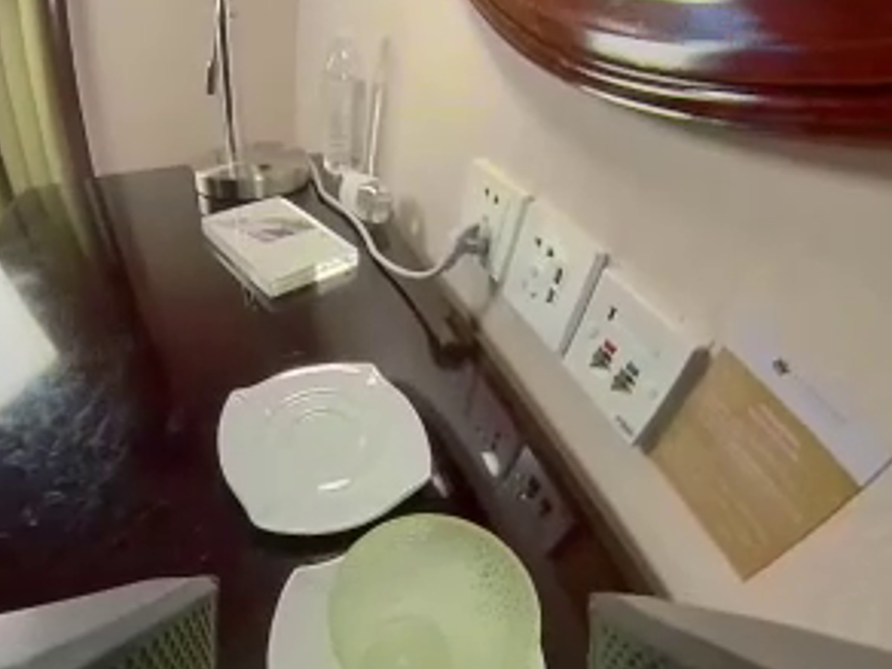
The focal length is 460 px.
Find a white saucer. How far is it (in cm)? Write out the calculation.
Pixel: (325, 447)
Opposite edges: (226, 481), (418, 418)
Apparent size = sqrt((418 - 226)^2 + (481 - 418)^2) = 202 px
Real size ≈ 14.1 cm
Distance from the camera = focal length * real size / apparent size = 460 * 14.1 / 202 = 32.1 cm
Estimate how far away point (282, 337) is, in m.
0.41
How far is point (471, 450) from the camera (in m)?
0.34
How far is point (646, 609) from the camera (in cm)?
7.2
